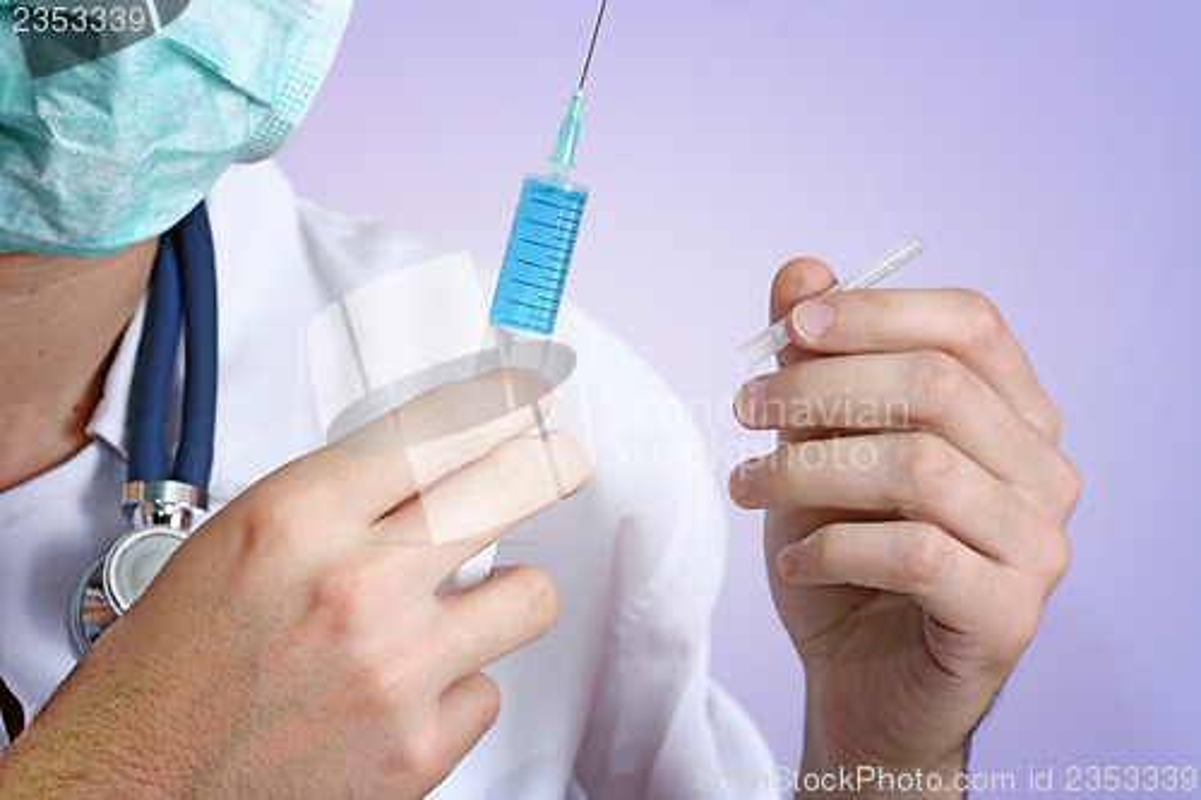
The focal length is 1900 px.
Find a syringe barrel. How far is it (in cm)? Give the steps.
Pixel: (539, 255)
Edges: (520, 330), (558, 174)
Size in pixels = sqrt((558 - 520)**2 + (330 - 174)**2) = 161 px
Physical size ~ 4.6 cm
Distance = focal length * physical size / size in pixels = 1900 * 4.6 / 161 = 54.3 cm
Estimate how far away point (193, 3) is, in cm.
53.7
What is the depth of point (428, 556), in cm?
49.7
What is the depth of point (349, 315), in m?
0.677
